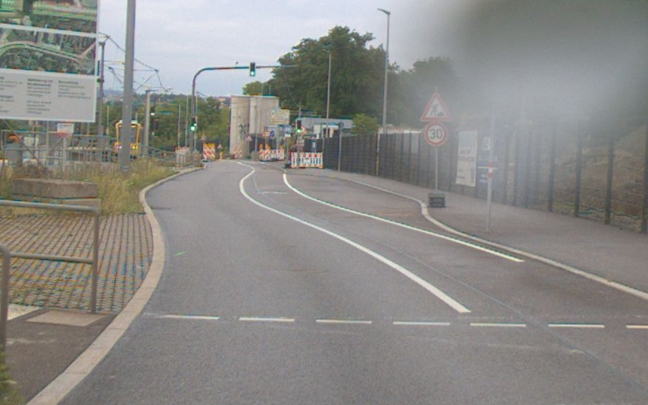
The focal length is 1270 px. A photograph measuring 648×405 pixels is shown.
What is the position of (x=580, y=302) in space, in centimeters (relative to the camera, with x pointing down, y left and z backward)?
(95, -255, -1249)

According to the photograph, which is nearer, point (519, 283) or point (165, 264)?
point (519, 283)

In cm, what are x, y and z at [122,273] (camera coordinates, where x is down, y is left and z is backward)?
(78, 232, -1486)

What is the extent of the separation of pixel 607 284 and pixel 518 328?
3328 millimetres

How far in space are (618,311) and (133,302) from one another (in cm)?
464

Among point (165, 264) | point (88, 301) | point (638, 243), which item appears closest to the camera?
point (88, 301)

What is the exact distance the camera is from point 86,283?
44.7 ft

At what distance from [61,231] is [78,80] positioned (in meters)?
6.66

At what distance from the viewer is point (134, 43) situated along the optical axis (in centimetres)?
4224

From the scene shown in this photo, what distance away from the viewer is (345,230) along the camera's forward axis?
78.1 feet

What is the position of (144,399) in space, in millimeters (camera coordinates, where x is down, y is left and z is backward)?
(1146, 1091, -7912)

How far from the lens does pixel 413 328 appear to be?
426 inches

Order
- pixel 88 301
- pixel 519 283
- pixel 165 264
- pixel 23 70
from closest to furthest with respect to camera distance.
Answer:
pixel 88 301
pixel 519 283
pixel 165 264
pixel 23 70

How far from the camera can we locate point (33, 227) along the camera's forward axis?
21.2 metres

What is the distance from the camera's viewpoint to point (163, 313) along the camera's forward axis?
11686 millimetres

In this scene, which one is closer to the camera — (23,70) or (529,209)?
(23,70)

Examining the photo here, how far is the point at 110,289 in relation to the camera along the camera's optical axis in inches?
524

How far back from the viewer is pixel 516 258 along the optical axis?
57.3 feet

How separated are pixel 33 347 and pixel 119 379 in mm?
1223

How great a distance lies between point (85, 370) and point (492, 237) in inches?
511

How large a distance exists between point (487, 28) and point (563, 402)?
1574cm

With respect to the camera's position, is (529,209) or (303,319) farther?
(529,209)

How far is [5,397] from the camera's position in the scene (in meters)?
7.05
